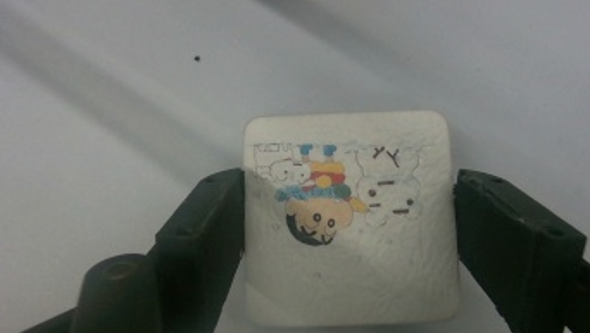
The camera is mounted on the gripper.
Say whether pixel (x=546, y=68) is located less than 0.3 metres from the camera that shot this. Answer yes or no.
Yes

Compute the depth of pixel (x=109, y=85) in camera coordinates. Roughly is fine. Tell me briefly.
Relative to the camera, pixel (x=109, y=85) sits at a depth of 0.14 metres.

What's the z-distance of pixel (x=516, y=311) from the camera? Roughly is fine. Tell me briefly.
Looking through the camera, pixel (x=516, y=311) is about 0.07 metres away.

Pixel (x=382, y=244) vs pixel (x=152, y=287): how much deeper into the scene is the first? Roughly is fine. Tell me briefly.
Relative to the camera, pixel (x=382, y=244) is deeper than pixel (x=152, y=287) by 0.02 metres.

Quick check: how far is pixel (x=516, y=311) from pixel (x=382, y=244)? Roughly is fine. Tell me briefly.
distance from pixel (x=516, y=311) to pixel (x=382, y=244) is roughly 0.03 metres

